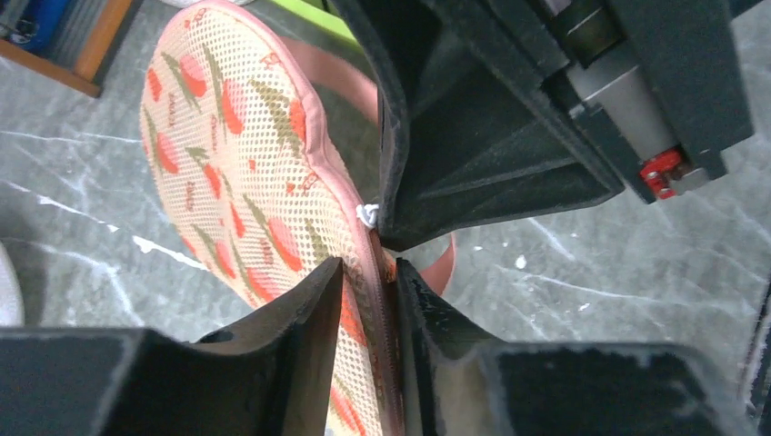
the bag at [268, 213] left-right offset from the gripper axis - left 1.8 inches
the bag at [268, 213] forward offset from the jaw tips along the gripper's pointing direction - 1.3 inches
